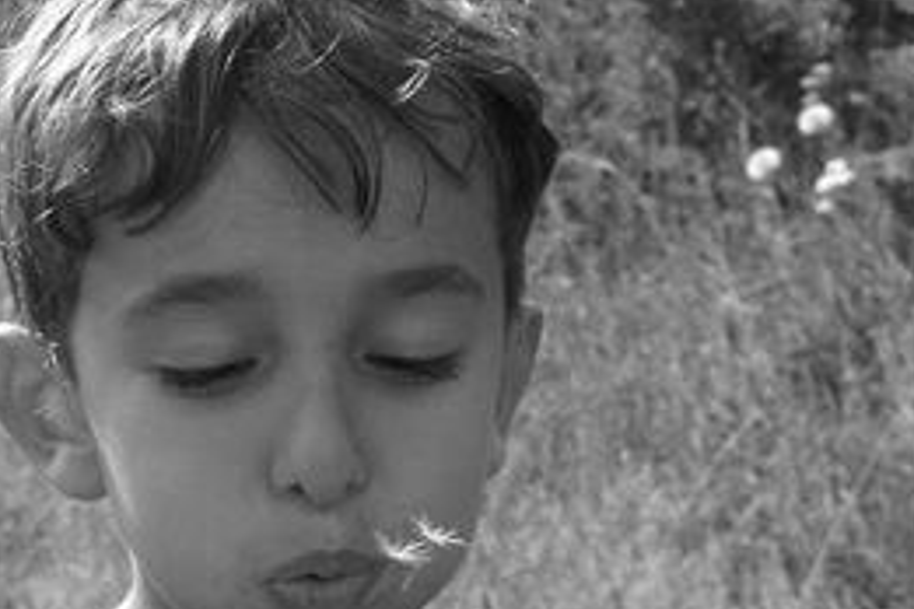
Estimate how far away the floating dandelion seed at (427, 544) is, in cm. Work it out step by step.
Edge pixels: (382, 556), (464, 534)
Actual size ≈ 4.6 cm
Size in the image = √((464 − 382)² + (556 − 534)²) = 85 px
Focal length ≈ 2880 px
Depth = focal length × actual size / size in the image = 2880 × 4.6 / 85 = 155.9 cm
